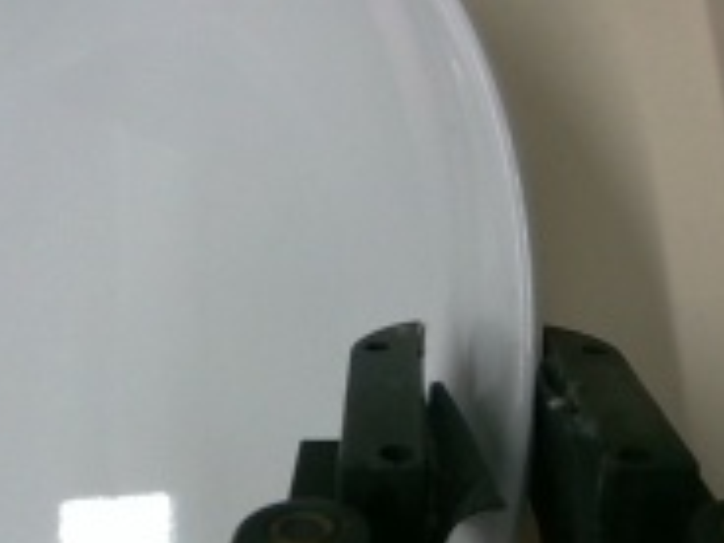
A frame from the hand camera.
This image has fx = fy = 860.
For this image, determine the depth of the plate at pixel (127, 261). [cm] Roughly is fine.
It's roughly 17 centimeters from the lens.
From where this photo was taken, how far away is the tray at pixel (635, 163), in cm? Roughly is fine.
It's 13 centimeters away.
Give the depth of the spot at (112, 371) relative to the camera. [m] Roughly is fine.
0.17 meters, roughly.
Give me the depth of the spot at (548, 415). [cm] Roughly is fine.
Its depth is about 9 centimeters.
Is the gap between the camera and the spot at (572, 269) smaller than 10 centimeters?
No.
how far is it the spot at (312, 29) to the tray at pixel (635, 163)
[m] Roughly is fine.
Roughly 0.06 meters in a straight line.
